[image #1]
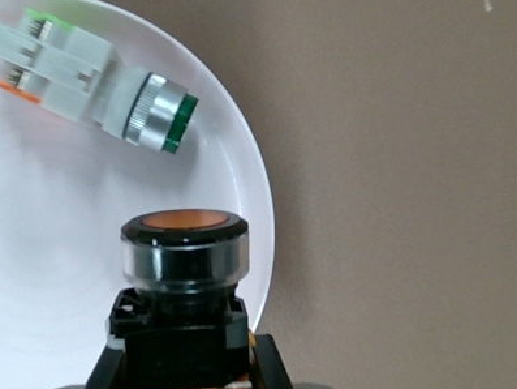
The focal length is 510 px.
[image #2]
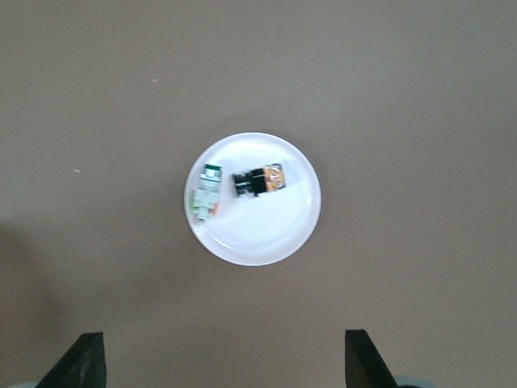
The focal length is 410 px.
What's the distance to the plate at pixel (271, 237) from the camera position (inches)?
23.0
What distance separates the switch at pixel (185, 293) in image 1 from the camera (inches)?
4.9
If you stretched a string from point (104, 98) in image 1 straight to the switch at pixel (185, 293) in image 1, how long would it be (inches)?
3.2
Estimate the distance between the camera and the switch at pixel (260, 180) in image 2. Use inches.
21.6
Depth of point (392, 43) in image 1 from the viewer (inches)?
8.5
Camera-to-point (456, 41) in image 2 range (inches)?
21.9
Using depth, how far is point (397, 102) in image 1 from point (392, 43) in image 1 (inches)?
1.0
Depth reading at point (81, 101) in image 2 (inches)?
22.0
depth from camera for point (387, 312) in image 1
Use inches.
8.8
